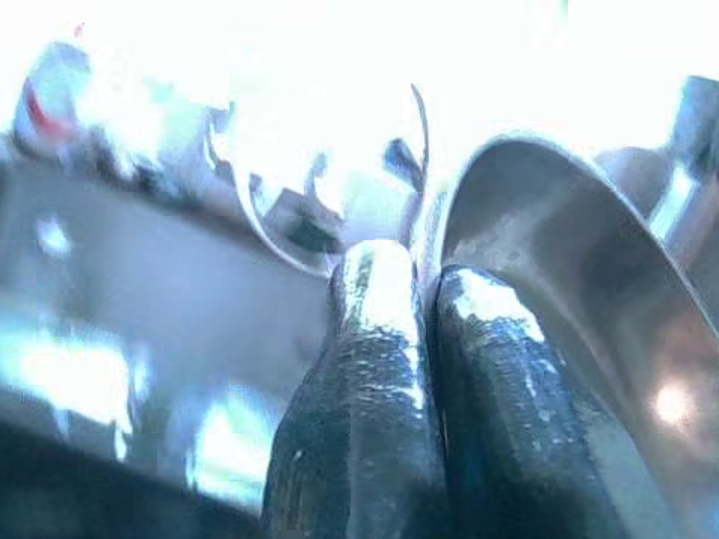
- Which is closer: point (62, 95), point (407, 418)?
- point (407, 418)
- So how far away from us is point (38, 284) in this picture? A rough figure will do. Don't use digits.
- sixty-three centimetres
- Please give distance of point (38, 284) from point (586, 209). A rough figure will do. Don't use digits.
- sixty centimetres
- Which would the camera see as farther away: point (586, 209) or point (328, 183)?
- point (328, 183)
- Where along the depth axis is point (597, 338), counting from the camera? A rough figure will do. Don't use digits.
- twenty-one centimetres
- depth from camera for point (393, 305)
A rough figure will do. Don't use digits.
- eight centimetres
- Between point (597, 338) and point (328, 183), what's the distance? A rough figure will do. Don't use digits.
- fifty-four centimetres
